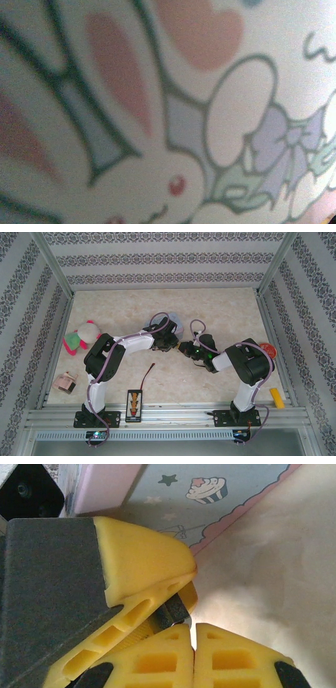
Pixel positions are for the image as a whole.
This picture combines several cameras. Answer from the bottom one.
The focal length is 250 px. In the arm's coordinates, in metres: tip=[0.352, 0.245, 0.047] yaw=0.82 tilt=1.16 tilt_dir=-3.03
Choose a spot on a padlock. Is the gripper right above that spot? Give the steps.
Padlock: pixel (175, 610)
Spot straight below the gripper: (191, 635)
Gap right in the picture: about -0.007 m
Gap up in the picture: about 0.009 m
Picture right, in the arm's axes = (cos(yaw), sin(yaw)) = (cos(0.82), sin(0.82)) = (0.682, 0.731)
Picture up, in the arm's axes = (-sin(yaw), cos(yaw)) = (-0.731, 0.682)
Move = gap right * picture right + gap up * picture up = -0.007 * (0.682, 0.731) + 0.009 * (-0.731, 0.682) = (-0.011, 0.001) m
Target = tip + move = (0.352, 0.245) + (-0.011, 0.001) = (0.341, 0.246) m
Distance to move = sqrt((-0.011)^2 + 0.001^2) = 0.011 m
Lined up (within 0.02 m)? 0.011 < 0.02, so yes
